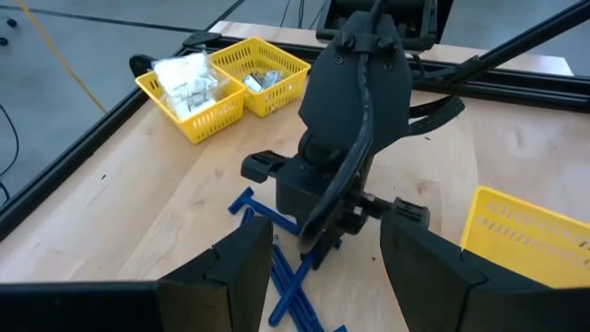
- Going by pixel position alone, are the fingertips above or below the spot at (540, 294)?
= above
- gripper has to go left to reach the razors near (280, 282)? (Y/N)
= Y
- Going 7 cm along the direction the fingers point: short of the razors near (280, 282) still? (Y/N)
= Y
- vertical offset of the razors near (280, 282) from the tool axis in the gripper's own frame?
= down 15.3 cm
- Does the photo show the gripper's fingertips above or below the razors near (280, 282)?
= above
